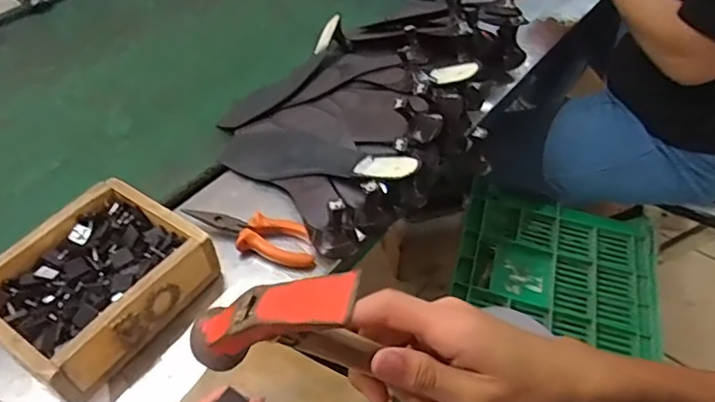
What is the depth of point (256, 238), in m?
0.57
